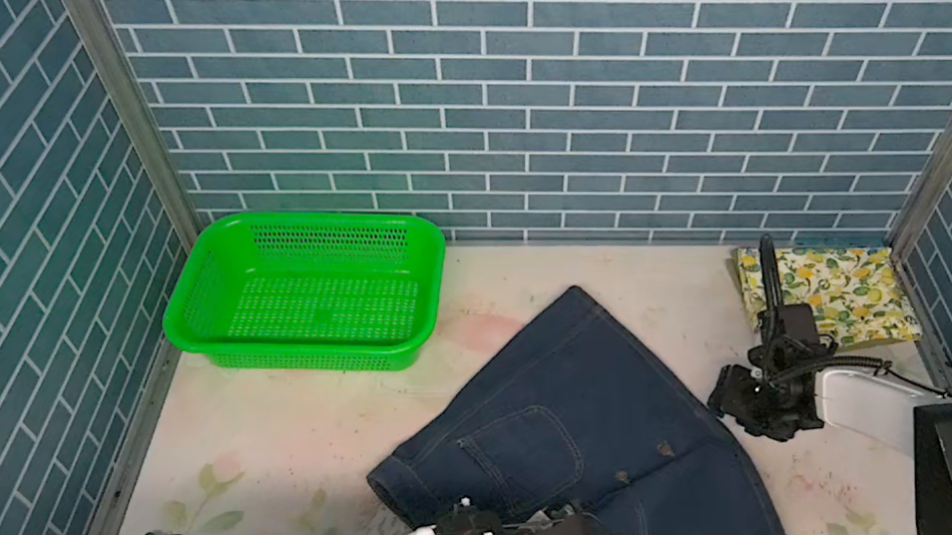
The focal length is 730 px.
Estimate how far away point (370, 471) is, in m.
0.956
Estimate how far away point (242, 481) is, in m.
0.970
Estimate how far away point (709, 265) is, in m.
1.230
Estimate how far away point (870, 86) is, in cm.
104.8
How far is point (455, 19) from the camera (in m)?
0.971
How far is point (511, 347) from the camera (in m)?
1.095
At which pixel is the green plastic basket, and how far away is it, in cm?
(251, 291), 118.1 cm
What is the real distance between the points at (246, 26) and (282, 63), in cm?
6.6
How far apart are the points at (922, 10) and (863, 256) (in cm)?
36.2
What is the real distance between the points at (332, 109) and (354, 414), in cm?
44.6
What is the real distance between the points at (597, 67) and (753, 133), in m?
0.272
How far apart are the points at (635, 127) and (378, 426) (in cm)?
57.6
